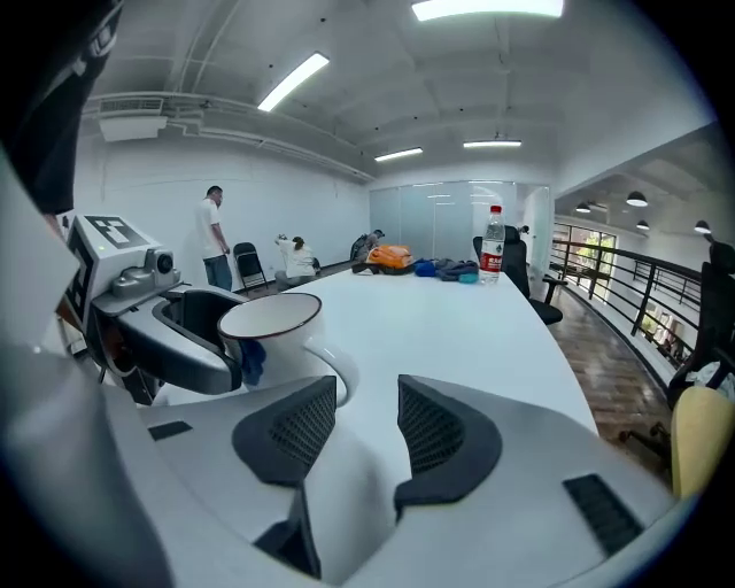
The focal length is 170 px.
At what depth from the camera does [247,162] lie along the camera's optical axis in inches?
100.22

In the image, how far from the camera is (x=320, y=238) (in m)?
4.295

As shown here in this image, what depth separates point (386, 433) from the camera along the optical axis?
120 millimetres

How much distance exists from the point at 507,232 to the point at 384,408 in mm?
1789

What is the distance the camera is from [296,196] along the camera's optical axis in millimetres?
3563

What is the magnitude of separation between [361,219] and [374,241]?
1.587 meters

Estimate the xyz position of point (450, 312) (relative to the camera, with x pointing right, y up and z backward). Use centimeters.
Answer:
(17.0, -4.5, -31.6)

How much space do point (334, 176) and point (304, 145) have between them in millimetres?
1338

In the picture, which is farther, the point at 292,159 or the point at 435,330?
the point at 292,159

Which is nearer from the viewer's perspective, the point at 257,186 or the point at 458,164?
the point at 257,186

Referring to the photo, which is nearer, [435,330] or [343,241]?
[435,330]

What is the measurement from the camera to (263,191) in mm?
2959

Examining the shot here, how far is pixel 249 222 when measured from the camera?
2881 millimetres

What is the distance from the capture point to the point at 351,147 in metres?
3.634

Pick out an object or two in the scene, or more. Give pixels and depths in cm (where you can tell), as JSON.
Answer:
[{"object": "cup", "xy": [276, 334]}, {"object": "orange bag", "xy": [393, 258], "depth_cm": 58.9}, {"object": "water bottle", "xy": [493, 244]}]

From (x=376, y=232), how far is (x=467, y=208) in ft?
8.304

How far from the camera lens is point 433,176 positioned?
4101mm

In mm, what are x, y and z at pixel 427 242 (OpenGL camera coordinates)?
(1841, 1359, -4731)
